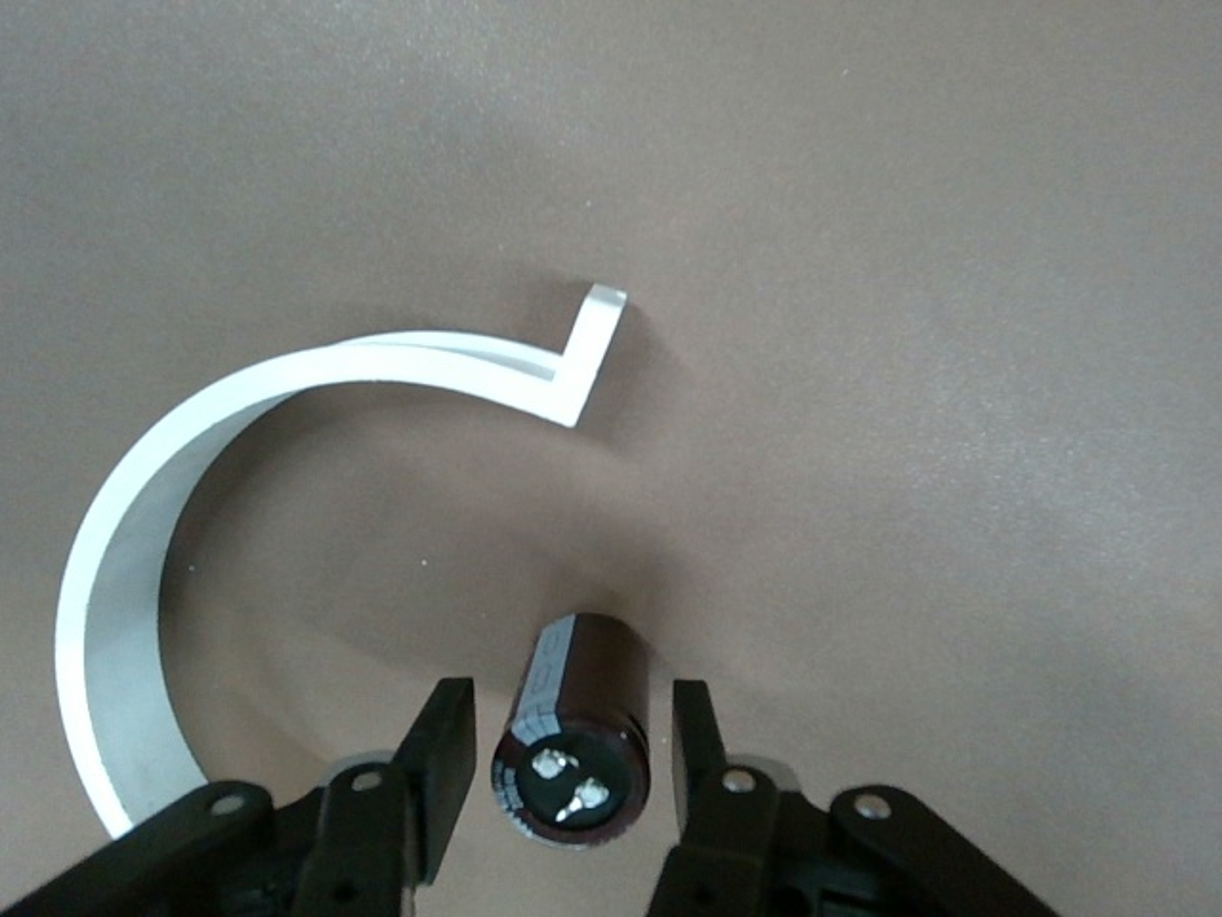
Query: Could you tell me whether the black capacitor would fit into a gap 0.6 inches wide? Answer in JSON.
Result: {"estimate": false}
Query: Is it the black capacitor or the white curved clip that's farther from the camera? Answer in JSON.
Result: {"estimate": "white curved clip"}
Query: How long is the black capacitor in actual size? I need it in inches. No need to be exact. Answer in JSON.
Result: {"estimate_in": 2}
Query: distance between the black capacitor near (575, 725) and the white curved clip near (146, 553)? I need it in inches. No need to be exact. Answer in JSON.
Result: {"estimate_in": 4}
